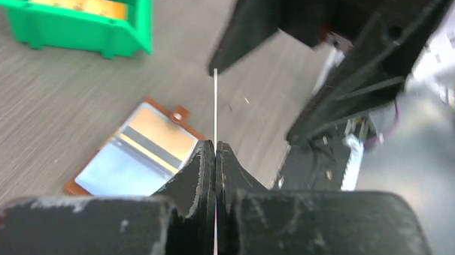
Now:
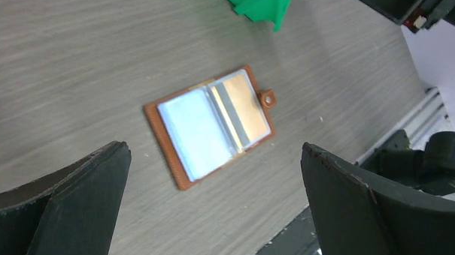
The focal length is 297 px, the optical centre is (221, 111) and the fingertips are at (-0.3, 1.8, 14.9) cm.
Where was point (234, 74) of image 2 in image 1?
[136, 112]
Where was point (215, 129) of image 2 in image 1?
[141, 168]
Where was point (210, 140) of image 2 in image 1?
[141, 181]
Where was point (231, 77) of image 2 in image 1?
[134, 116]
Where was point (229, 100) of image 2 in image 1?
[143, 136]
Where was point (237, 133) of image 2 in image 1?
[164, 160]
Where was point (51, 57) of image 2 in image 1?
out of view
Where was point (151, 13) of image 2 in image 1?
[31, 104]
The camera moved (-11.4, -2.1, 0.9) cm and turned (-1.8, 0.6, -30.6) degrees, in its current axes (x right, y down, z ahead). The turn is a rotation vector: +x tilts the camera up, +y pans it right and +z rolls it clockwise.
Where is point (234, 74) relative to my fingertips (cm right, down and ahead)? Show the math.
In image 1: (136, 112)
Lens distortion: small
Corrected for the turn = (136, 112) rotated by (1.8, -0.6, 30.6) degrees = (146, 59)
Shift in x = 146 - 234 = -88 px
Pixels from centre = 146 - 221 = -75 px
Depth = (focal length * move right - pixels from centre * move ahead) / shift = (297 * (-11.4) - (-75) * 0.9) / (-88) = (-3385.8 - (-67.5)) / (-88) = -3318.3 / (-88) = 37.7 cm
Right of the camera = (x - centre x) * depth / focal length = (234 - 221) * 37.7 / 297 = 1.7 cm
Down from the camera = (y - centre y) * depth / focal length = (74 - 111) * 37.7 / 297 = -4.7 cm
From the fingertips = (right, down, depth) - fingertips = (1.7, -4.7, 37.7) - (-0.3, 1.8, 14.9) = (2.0, -6.5, 22.8) cm
Between the fingers? no
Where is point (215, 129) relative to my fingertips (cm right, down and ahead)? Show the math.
In image 1: (141, 168)
Lens distortion: small
Corrected for the turn = (141, 168) rotated by (1.8, -0.6, 30.6) degrees = (123, 110)
Shift in x = 123 - 215 = -92 px
Pixels from centre = 123 - 221 = -98 px
Depth = (focal length * move right - pixels from centre * move ahead) / shift = (297 * (-11.4) - (-98) * 0.9) / (-92) = (-3385.8 - (-88.2)) / (-92) = -3297.6 / (-92) = 35.8 cm
Right of the camera = (x - centre x) * depth / focal length = (215 - 221) * 35.8 / 297 = -0.7 cm
Down from the camera = (y - centre y) * depth / focal length = (129 - 111) * 35.8 / 297 = 2.2 cm
From the fingertips = (right, down, depth) - fingertips = (-0.7, 2.2, 35.8) - (-0.3, 1.8, 14.9) = (-0.4, 0.4, 20.9) cm
Between the fingers? no
